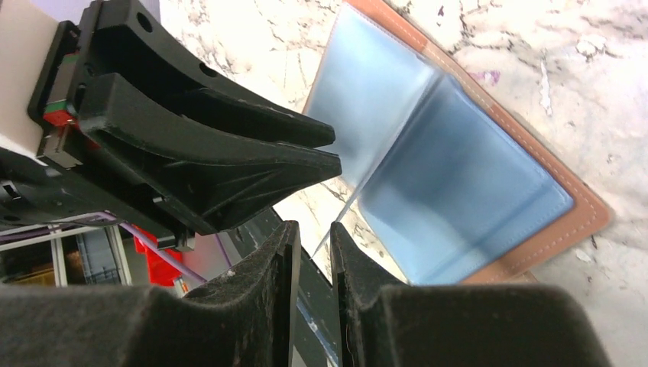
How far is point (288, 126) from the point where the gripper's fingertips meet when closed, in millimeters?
66

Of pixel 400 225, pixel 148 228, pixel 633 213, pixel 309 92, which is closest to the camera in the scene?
pixel 633 213

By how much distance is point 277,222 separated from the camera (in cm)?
33.4

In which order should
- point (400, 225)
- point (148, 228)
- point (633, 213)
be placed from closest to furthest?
point (633, 213)
point (148, 228)
point (400, 225)

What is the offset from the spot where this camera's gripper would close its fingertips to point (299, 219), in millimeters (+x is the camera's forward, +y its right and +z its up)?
(147, -18, -12)

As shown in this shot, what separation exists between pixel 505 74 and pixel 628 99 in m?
0.040

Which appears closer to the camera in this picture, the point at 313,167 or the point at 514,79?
the point at 514,79

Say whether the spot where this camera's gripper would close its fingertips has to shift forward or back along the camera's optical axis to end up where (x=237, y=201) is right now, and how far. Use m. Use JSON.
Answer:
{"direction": "forward", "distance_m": 0.032}

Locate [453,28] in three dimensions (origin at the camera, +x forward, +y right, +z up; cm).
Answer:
(14.4, 5.6, 6.9)

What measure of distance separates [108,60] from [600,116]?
0.181 metres

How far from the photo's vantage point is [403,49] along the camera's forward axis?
0.542ft

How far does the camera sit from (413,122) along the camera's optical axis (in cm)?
16.8

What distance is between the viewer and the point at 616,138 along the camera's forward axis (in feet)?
0.353

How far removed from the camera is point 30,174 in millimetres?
135

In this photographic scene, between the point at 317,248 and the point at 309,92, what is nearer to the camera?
the point at 309,92

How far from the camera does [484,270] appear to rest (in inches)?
6.08

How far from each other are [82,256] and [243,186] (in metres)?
2.586

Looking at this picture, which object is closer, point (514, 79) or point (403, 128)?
point (514, 79)

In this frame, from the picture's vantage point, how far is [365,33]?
0.183 meters

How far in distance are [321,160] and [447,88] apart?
70 millimetres

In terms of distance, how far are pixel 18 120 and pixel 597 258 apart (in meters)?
0.202

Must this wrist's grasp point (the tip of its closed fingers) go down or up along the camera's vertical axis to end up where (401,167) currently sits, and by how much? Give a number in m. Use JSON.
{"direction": "up", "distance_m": 0.028}

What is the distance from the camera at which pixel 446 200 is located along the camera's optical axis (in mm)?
164

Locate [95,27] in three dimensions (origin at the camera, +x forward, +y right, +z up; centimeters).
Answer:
(12.4, -8.7, 6.0)

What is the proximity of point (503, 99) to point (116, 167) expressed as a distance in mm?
157

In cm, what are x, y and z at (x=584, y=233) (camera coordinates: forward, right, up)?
(11.8, 9.3, -1.7)

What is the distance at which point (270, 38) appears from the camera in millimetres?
269
